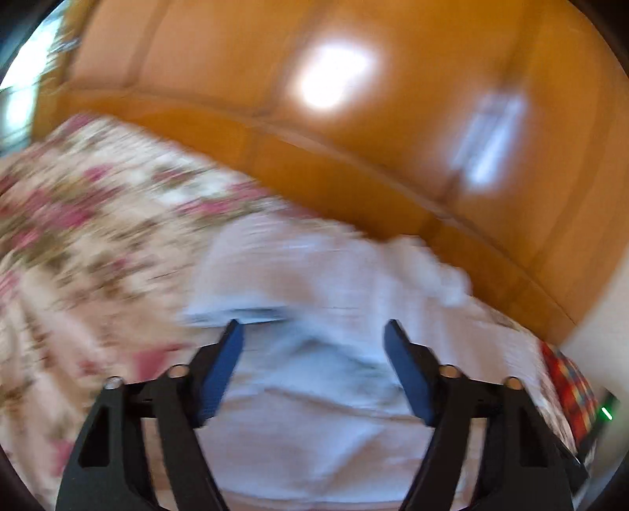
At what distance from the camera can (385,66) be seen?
31.7cm

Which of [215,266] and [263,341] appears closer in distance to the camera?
[263,341]

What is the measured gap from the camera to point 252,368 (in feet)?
0.505

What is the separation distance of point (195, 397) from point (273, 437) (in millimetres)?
83

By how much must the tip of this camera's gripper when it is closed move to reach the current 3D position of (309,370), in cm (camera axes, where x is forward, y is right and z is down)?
(4.3, -0.4, 4.8)

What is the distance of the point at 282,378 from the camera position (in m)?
0.159

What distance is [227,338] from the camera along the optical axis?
3.67 inches

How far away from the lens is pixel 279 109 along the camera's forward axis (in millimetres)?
379

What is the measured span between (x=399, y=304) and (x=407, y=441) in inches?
5.55

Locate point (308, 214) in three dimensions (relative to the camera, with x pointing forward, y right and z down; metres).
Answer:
(0.424, -0.011, -0.084)

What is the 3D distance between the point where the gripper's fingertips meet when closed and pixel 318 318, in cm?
6.4

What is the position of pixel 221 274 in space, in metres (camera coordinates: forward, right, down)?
(0.195, -0.078, 0.010)

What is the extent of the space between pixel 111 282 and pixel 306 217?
31.7 cm

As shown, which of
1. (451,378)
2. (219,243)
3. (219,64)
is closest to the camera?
(451,378)

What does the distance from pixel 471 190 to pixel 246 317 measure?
0.492m

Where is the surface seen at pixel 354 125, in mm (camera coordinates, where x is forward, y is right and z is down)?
(386, 72, -248)

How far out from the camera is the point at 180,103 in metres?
0.367

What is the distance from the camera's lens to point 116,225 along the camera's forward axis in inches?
8.68

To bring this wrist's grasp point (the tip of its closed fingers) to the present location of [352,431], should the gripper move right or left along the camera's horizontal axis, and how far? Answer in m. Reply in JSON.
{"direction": "right", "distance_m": 0.027}

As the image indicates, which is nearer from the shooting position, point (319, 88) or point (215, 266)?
point (215, 266)

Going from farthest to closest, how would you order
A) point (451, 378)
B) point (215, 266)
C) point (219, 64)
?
point (219, 64) → point (215, 266) → point (451, 378)

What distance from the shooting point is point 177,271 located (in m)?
0.221

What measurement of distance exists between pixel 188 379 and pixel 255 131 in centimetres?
44.7

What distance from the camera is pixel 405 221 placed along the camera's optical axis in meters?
0.473

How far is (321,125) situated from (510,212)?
1.532 ft

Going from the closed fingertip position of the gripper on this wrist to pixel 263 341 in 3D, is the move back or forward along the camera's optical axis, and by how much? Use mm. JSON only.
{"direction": "forward", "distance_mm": 46}
